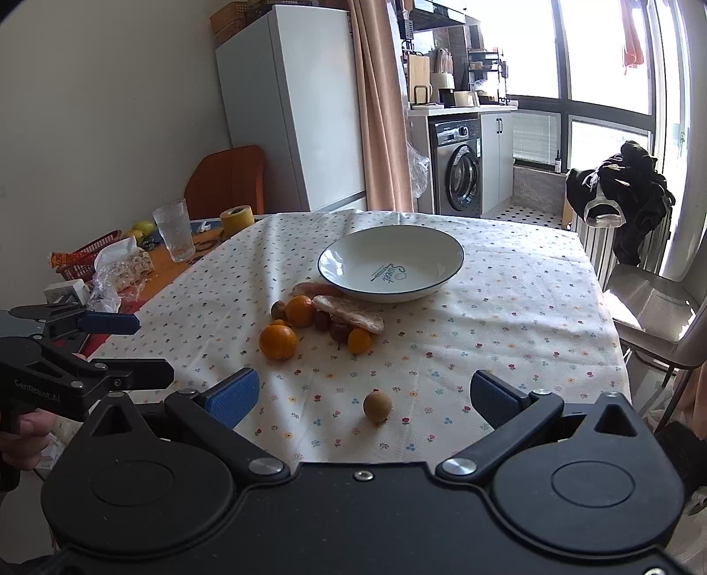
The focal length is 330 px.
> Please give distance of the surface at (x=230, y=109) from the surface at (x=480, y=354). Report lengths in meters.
It's about 1.529 m.
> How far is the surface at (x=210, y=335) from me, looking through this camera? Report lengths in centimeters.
41.3 cm from the camera.
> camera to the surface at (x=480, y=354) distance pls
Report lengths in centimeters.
32.9 cm or so.
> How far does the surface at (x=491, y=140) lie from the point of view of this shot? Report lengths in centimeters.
213.7 cm from the camera.
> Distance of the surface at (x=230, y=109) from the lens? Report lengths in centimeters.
Its depth is about 128.9 cm.
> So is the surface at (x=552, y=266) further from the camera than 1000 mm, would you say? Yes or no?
no
